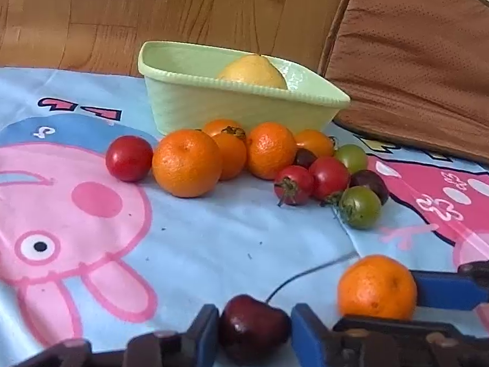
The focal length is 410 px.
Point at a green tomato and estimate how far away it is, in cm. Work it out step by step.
Location: (359, 202)
Opposite edges: (350, 226), (369, 188)
Apparent size = √((369 - 350)² + (226 - 188)²) = 42 px
True size ≈ 2.7 cm
Depth = focal length · true size / apparent size = 410 · 2.7 / 42 = 26.4 cm
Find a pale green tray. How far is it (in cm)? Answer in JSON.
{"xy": [185, 91], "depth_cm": 27.6}
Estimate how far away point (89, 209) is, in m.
0.211
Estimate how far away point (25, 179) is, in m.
0.218
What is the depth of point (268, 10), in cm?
47.3
